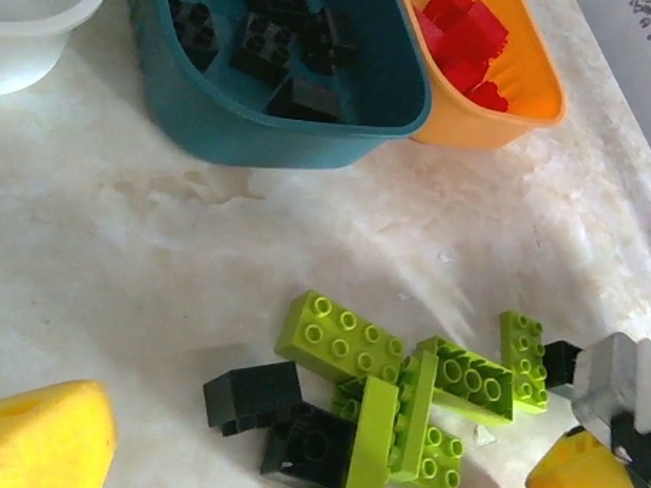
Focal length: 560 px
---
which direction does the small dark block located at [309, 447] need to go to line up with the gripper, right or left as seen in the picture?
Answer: right
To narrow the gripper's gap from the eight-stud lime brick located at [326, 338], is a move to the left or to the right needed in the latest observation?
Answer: left
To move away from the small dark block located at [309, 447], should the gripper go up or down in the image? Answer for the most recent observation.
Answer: up
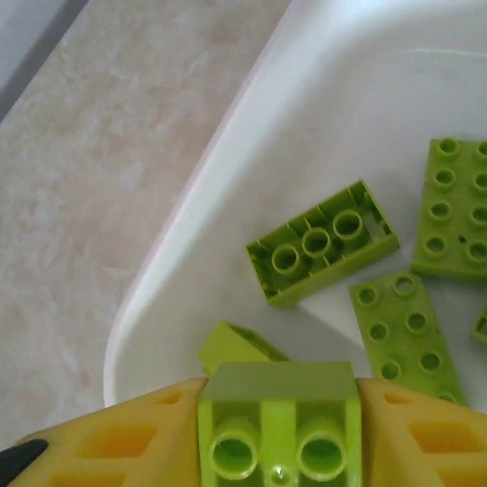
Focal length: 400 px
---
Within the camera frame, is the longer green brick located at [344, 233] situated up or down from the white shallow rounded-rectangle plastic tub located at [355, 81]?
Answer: down
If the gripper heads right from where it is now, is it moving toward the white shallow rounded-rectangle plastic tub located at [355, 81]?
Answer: Yes
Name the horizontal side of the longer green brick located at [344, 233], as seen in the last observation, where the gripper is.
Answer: left
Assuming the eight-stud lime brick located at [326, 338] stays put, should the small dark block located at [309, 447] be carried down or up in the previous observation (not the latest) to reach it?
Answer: up
